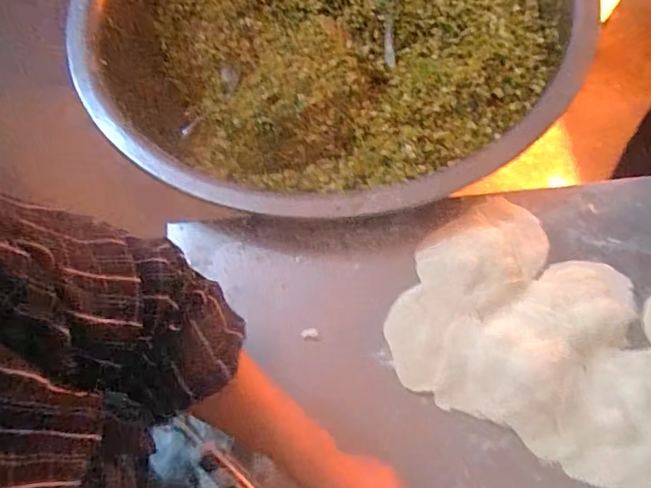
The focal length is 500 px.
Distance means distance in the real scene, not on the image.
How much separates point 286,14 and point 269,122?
27.7 centimetres

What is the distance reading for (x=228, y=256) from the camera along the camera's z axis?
608mm

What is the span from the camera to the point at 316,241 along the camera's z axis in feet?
2.000

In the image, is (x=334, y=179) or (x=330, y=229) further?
(x=334, y=179)

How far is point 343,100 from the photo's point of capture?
71.4 cm

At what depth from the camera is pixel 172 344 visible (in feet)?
1.231

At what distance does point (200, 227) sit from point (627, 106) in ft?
5.162

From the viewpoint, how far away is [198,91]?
86.9 centimetres

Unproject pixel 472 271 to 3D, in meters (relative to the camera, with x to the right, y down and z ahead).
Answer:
(0.166, 0.031, 0.551)

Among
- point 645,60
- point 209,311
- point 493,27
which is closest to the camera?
point 209,311

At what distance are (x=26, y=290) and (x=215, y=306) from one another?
0.566 ft

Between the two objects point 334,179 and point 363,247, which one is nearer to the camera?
point 363,247

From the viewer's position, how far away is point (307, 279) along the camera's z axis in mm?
585

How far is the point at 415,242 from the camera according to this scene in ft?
1.932

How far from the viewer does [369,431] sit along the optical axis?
0.507 metres

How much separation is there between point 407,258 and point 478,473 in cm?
23.9

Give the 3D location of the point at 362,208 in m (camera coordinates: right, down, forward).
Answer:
(0.043, -0.040, 0.565)

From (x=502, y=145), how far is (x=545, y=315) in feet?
0.667

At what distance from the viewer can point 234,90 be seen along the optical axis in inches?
31.97

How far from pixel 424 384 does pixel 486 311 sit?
103 mm

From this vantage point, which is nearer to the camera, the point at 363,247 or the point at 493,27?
the point at 363,247

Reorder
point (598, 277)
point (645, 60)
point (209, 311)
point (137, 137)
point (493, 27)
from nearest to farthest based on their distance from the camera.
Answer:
point (209, 311) → point (598, 277) → point (137, 137) → point (493, 27) → point (645, 60)

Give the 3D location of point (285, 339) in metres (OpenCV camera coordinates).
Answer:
(-0.043, 0.105, 0.553)
